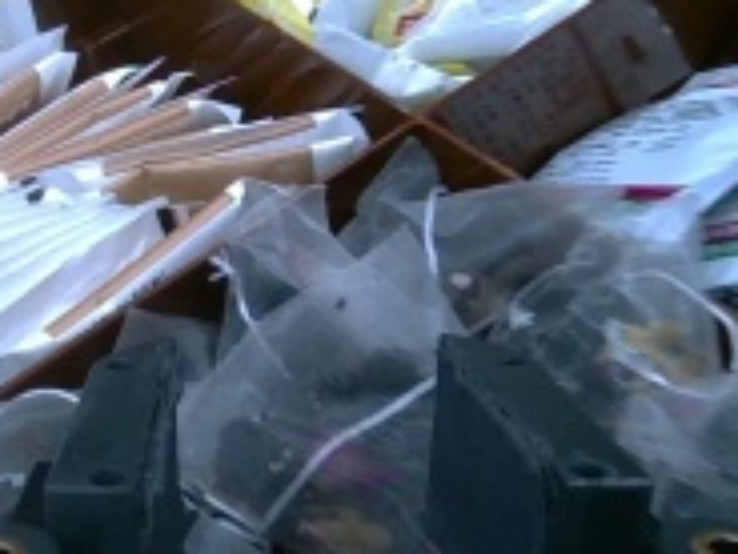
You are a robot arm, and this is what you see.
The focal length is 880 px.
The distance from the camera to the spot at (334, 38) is 0.20 meters.
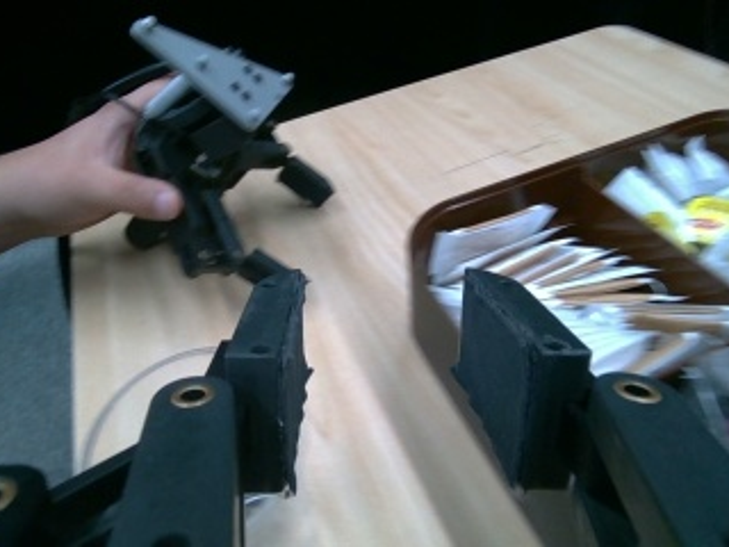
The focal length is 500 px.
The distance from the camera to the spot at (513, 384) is 0.08 meters.
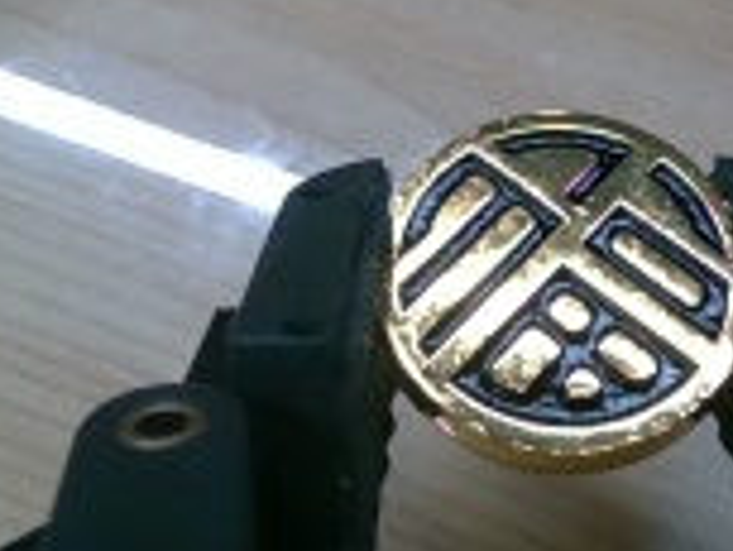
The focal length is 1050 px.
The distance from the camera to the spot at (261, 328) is 0.07 meters.
